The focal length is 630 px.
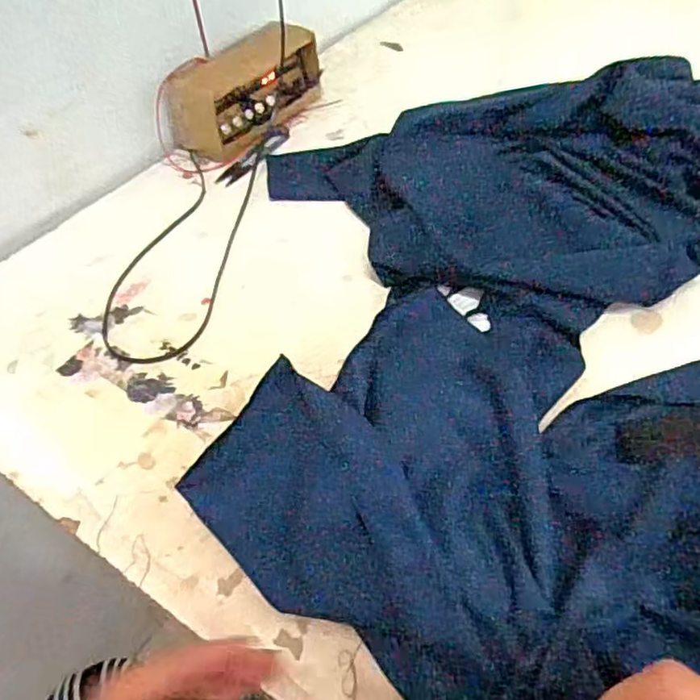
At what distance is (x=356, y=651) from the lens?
0.350 metres

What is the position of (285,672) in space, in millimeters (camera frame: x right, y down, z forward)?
(-36, 179, 351)

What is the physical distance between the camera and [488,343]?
0.466 meters

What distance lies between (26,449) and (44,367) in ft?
0.265

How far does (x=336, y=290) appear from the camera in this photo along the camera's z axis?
54.7cm

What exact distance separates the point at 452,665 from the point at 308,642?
0.082 m

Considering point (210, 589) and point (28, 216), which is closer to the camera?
point (210, 589)

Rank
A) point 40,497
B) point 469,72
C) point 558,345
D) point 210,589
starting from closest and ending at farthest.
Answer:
1. point 210,589
2. point 40,497
3. point 558,345
4. point 469,72

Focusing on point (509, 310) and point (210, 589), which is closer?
point (210, 589)

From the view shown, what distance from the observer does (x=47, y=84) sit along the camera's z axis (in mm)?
624

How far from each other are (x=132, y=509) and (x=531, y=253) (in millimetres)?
368

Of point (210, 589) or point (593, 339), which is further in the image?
point (593, 339)

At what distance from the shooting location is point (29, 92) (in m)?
0.608

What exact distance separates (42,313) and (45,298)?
17 millimetres

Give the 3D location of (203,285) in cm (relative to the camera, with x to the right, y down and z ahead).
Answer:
(-13.1, -5.7, 56.4)

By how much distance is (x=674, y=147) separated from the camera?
54.5 cm

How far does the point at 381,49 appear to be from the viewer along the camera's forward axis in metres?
0.848

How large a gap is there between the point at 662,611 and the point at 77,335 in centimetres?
46.8

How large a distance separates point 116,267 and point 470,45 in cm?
57.0

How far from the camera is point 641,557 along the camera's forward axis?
33.8 centimetres

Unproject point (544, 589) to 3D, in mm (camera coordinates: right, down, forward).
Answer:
(103, 127, 335)

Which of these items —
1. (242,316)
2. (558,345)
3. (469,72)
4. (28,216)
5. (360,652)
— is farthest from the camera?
(469,72)

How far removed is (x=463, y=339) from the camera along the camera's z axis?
46.6cm
